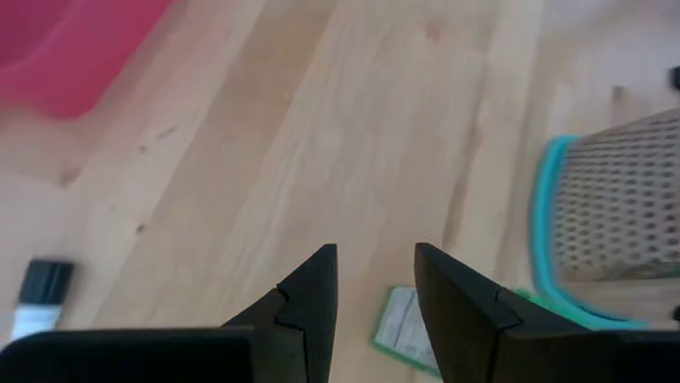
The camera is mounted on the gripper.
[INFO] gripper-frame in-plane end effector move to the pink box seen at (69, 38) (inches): 5.5 to the left, 2.7 up
